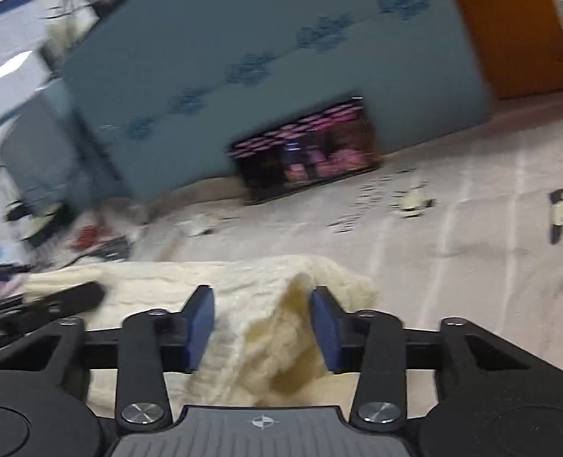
Work out how far the surface at (350, 216) is from the camera's viewpoint.
(1) 0.581 m
(2) 0.327 m
(3) 0.104 m
(4) 0.184 m
(2)
How far is the surface at (518, 51) from me, looking through this camera?
(1) 0.437 m
(2) 0.309 m
(3) 0.617 m
(4) 0.219 m
(2)
Seen from the camera, which is farther off, the surface at (89, 97) or the surface at (37, 227)?
(1) the surface at (89, 97)
(2) the surface at (37, 227)
(2)
Length of the straight line joining the surface at (84, 206) and the surface at (350, 216)?
(1) 0.519 m
(2) 0.792 m
(3) 0.340 m
(1)
